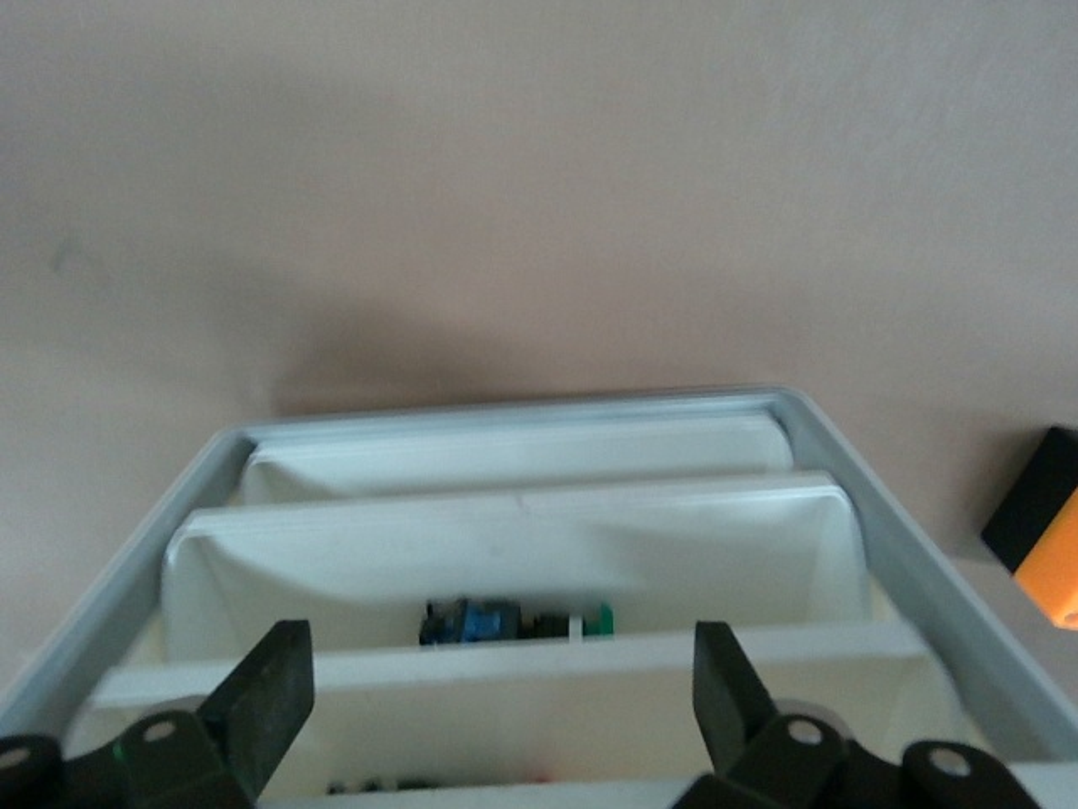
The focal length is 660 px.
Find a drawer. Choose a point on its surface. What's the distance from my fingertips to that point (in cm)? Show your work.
Where the fingertips would meet: pixel (503, 658), depth ≈ 16.4 cm
Drawer: pixel (506, 565), depth ≈ 25.9 cm
Forward = object depth - fingertip depth = 25.9 - 16.4 = 9.5 cm
Right of the fingertips ≈ -0.5 cm
Down from the fingertips ≈ -0.1 cm
Straight-line distance = sqrt(forward^2 + right^2 + down^2) = sqrt(9.5^2 + (-0.5)^2 + (-0.1)^2) = 9.5 cm
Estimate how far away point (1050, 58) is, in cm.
25.0
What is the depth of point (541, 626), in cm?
26.3
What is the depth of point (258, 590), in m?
0.261
